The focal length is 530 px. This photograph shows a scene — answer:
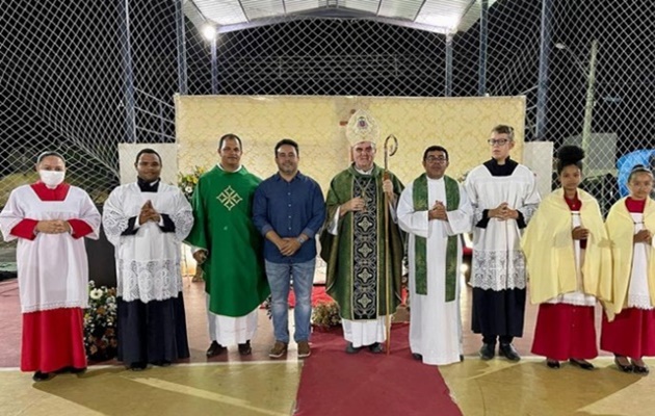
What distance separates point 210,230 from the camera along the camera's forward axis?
416cm

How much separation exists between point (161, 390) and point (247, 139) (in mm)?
4030

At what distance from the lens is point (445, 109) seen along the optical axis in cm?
713

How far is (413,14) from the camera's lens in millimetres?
7707

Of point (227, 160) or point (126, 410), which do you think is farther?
point (227, 160)

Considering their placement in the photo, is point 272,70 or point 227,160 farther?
point 272,70

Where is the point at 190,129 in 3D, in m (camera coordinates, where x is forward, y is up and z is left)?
(6.86, 1.01, 1.76)

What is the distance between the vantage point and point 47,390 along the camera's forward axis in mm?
3639

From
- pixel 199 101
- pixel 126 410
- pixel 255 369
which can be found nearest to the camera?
pixel 126 410

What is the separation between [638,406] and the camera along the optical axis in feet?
11.0

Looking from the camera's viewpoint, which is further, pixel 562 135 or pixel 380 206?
pixel 562 135

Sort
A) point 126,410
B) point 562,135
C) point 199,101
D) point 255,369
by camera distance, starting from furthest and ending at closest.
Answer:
point 562,135
point 199,101
point 255,369
point 126,410

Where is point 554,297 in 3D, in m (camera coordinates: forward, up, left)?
(3.87, -0.65, -1.65)

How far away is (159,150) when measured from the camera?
22.9 feet

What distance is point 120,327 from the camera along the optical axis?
154 inches

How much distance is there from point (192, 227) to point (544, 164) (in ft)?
16.1

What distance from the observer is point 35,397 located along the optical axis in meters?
3.53

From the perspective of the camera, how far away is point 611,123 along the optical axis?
9336 mm

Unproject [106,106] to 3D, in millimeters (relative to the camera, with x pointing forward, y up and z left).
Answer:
(8102, 1545, 3367)

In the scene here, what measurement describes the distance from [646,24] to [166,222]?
23.4 feet

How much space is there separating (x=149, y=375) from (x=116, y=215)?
1188 mm

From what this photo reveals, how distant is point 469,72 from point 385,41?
85.7 inches

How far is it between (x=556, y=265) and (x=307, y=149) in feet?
13.0
